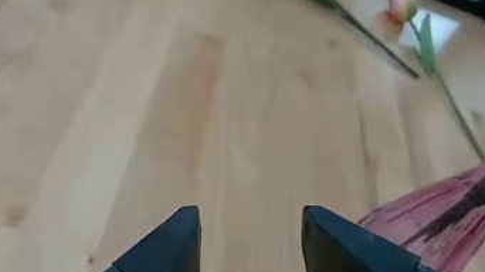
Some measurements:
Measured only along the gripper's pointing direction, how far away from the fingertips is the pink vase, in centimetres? 14.2
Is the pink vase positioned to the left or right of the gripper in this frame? right
